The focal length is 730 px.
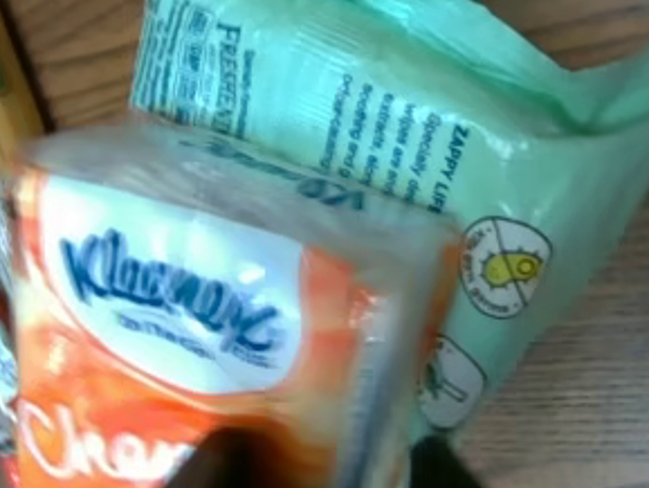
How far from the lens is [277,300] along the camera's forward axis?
0.078 m

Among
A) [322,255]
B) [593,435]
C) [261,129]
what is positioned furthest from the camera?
[593,435]

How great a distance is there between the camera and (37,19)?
0.255 meters

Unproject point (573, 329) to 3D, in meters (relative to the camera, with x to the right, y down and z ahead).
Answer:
(0.068, 0.023, 0.199)

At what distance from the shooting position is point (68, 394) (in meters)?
0.096

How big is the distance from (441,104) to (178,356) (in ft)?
0.138

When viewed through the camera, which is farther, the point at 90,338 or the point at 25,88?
the point at 25,88

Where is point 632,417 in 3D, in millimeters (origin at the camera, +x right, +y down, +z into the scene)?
(83, 47, 199)

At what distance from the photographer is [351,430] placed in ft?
0.273

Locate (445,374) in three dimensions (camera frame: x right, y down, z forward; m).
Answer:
(0.015, 0.016, 0.092)

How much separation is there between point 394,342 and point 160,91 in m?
0.051

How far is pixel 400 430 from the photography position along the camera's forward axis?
0.090 meters

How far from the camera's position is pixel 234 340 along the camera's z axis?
0.082 m

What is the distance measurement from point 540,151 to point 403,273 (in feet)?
0.068

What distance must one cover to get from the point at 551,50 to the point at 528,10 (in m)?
0.012

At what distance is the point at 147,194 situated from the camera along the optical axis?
82 mm

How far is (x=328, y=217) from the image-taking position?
0.083 meters

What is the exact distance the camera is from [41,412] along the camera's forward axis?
101 millimetres

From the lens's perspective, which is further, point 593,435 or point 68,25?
point 68,25

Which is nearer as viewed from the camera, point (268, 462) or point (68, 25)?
point (268, 462)

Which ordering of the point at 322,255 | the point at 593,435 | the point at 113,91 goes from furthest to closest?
1. the point at 113,91
2. the point at 593,435
3. the point at 322,255

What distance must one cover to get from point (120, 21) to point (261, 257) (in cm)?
18.9

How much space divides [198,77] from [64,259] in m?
0.031
